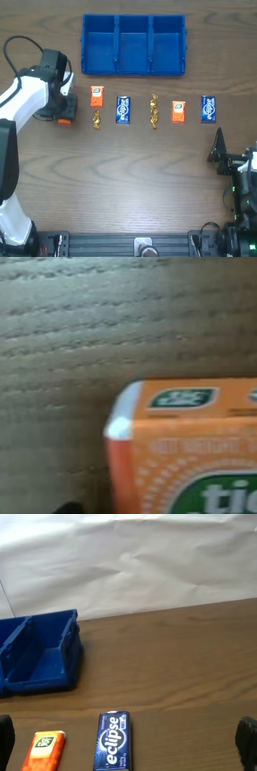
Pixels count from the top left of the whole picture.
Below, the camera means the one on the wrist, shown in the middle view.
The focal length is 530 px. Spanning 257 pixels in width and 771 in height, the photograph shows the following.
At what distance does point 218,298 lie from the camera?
8.3 cm

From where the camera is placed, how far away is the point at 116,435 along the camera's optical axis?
0.254ft

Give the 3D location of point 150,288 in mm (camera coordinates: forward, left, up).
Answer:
(84, -4, 16)

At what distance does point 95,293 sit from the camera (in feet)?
0.280

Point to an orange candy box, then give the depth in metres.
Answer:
(233, 506), 0.079 metres

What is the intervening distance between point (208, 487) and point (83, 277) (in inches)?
1.49

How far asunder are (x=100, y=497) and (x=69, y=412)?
1.8 cm

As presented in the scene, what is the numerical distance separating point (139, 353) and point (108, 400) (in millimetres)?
10

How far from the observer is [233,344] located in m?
0.086

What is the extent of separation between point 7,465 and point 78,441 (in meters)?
0.014

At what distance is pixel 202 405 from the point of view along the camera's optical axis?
3.11 inches

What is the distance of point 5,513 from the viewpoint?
10.4cm

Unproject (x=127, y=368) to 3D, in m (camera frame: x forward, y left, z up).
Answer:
(0.090, 0.000, 0.003)

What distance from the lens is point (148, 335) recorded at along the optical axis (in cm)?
8.7

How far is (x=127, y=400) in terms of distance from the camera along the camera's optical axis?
83mm
